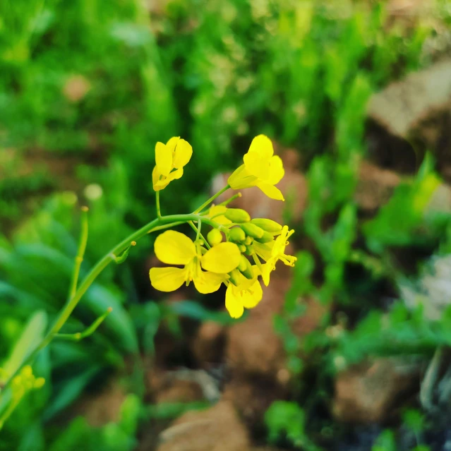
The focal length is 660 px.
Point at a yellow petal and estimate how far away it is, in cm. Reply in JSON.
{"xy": [174, 248], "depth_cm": 12.3}
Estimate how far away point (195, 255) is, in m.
0.126
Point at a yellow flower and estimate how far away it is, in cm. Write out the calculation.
Location: (192, 263)
Endpoints: (152, 267), (238, 265)
Apparent span = √((238 − 152)² + (267 − 265)²) = 86 px
Real span ≈ 1.6 cm
Depth = focal length × real span / apparent span = 660 × 1.6 / 86 = 12.3 cm
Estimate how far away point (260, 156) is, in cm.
13.0
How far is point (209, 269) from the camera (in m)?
0.123
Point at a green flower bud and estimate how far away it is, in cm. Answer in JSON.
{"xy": [267, 224], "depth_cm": 12.9}
